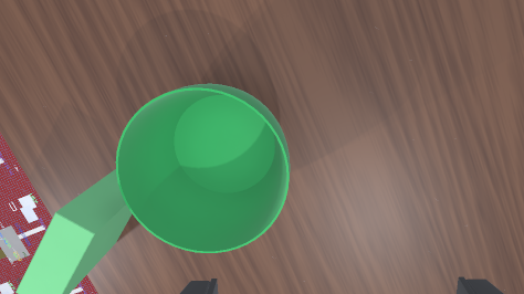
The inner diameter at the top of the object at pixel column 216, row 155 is 170 mm.
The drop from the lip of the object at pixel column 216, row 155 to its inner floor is 116 mm.
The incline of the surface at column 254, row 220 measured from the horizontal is 84 degrees.
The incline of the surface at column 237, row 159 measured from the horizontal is 0 degrees.
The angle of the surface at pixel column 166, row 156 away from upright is 21 degrees.
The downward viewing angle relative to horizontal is 74 degrees.
